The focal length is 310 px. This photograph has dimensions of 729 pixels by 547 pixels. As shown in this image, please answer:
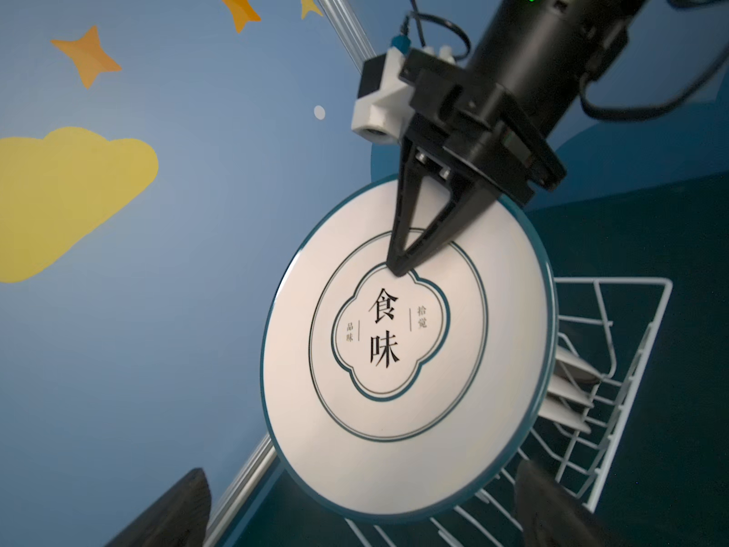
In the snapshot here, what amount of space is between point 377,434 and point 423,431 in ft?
0.099

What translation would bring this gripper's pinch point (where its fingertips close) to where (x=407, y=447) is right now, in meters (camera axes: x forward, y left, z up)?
(0.072, -0.026, -0.030)

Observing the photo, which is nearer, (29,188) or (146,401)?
(29,188)

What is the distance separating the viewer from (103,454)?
16.56 inches

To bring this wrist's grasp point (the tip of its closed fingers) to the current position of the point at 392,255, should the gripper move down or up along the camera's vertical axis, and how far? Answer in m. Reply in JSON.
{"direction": "up", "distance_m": 0.070}

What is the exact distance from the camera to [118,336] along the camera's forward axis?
43.7 centimetres

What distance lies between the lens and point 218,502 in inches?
18.70

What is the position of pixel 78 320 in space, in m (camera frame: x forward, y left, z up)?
(0.412, 0.399, -0.061)

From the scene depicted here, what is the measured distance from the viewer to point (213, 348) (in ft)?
1.683

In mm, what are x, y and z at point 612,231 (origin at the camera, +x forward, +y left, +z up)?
(505, -395, 60)

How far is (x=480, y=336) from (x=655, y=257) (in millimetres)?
430

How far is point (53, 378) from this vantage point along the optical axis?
393mm

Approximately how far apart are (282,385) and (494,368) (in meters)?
0.147

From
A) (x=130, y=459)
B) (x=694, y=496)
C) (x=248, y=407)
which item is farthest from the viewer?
(x=248, y=407)

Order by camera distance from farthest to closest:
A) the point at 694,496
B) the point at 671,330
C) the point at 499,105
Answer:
the point at 671,330
the point at 694,496
the point at 499,105

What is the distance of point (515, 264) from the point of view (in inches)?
6.27

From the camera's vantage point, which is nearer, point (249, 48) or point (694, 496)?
point (694, 496)

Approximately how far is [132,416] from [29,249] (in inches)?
9.93

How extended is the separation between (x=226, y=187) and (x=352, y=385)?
45.3cm

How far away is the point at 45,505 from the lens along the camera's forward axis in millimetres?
381

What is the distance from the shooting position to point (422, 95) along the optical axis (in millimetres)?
155

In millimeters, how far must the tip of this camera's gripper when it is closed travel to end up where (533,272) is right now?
120

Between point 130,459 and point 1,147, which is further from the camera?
point 130,459

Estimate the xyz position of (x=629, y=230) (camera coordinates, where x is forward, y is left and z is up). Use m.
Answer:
(0.488, -0.407, 0.059)

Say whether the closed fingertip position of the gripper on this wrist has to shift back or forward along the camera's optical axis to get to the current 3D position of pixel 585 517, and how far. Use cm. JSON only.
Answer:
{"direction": "back", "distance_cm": 2.2}

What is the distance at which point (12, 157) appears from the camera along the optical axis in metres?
0.386

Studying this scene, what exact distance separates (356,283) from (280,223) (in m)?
0.403
